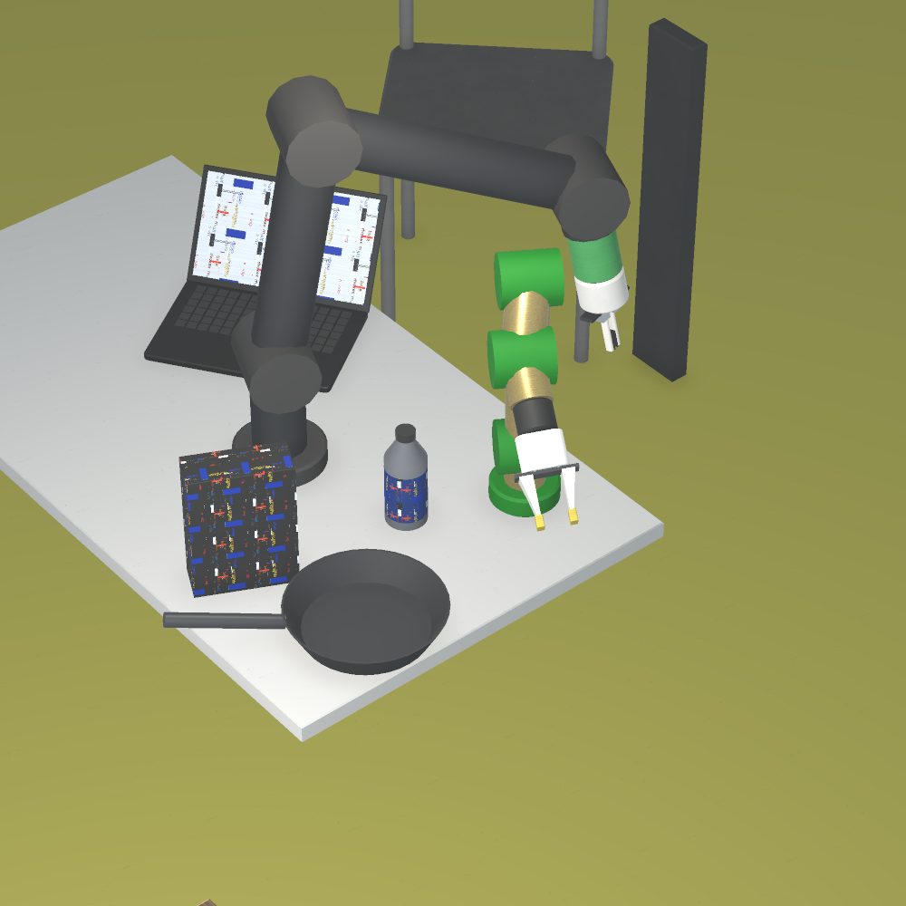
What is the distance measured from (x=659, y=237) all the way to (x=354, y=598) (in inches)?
63.33

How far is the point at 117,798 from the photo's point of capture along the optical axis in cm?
509.9

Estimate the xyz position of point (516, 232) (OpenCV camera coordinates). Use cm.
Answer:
(13.2, -45.7, 634.0)

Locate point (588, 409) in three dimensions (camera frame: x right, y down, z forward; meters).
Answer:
(0.261, -0.085, 5.894)

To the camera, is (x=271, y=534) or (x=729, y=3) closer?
(x=271, y=534)

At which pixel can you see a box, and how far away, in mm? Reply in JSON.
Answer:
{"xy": [240, 518], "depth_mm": 4329}

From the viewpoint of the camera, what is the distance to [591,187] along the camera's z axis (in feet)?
14.602

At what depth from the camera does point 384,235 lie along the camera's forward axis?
5849 mm

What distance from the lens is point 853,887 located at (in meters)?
4.951

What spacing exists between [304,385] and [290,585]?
0.315m

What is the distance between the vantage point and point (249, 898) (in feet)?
16.174

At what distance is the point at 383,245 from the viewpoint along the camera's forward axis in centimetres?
586.6

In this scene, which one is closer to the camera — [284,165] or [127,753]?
[284,165]

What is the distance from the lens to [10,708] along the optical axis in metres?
5.263

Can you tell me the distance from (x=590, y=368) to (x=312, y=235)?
1720mm

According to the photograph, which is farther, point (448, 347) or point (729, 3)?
point (729, 3)

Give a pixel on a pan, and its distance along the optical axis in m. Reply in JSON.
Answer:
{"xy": [351, 611], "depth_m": 4.378}

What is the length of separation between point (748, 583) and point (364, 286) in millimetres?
1036

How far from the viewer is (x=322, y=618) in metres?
4.366
